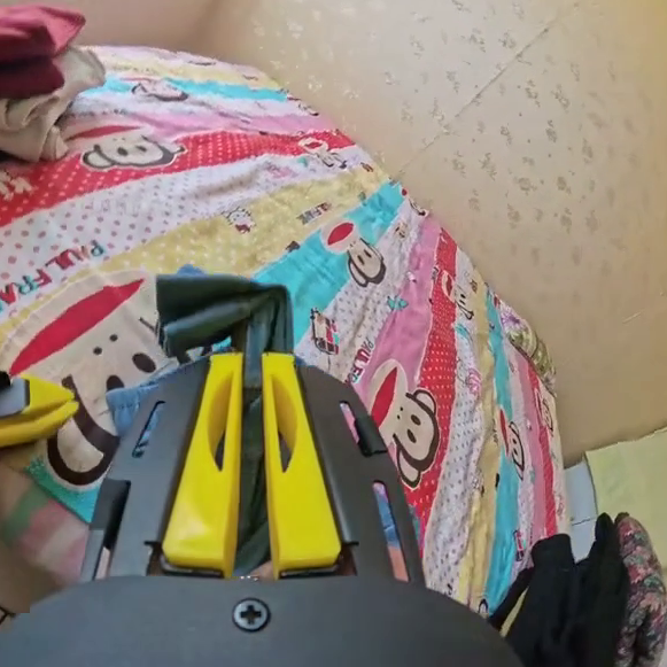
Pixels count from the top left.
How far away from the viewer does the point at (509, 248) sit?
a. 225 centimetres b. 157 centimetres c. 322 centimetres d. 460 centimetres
b
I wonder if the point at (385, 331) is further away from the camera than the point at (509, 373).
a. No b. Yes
a
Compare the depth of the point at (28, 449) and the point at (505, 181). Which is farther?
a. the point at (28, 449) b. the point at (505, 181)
b
